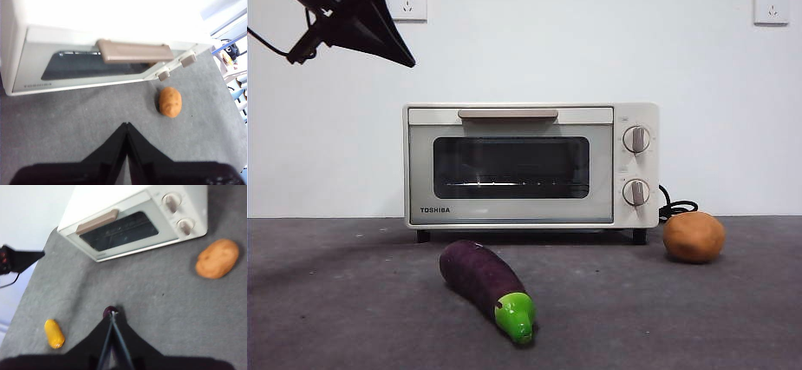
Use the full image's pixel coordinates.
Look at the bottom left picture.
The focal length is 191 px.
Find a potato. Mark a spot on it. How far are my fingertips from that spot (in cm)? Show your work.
Where the fingertips would meet: pixel (114, 317), depth: about 13.4 cm
Potato: pixel (217, 258), depth: about 38.0 cm
Ahead = object depth - fingertip depth = 38.0 - 13.4 = 24.6 cm
Right of the fingertips: about 20.3 cm
Down from the fingertips: about -7.0 cm
Distance = sqrt(ahead^2 + right^2 + down^2) = sqrt(24.6^2 + 20.3^2 + (-7.0)^2) = 32.7 cm
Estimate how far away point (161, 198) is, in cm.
38.5
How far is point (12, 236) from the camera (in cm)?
130.6
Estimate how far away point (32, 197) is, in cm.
97.5
